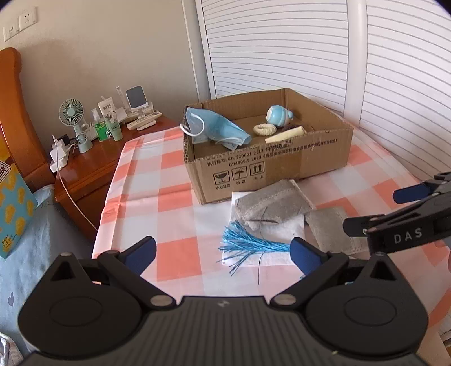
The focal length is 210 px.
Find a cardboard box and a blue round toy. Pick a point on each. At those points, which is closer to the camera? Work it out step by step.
Cardboard box: at (218, 172), depth ≈ 26.9 cm
Blue round toy: at (279, 116), depth ≈ 39.1 cm
Depths: 26.9 < 39.1
Closer to the camera: cardboard box
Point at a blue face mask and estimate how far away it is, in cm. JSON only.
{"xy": [223, 131], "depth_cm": 38.2}
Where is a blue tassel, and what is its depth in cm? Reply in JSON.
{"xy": [237, 239], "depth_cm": 24.9}
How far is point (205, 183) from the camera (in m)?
0.277
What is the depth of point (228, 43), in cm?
74.5
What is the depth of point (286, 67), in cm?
59.4
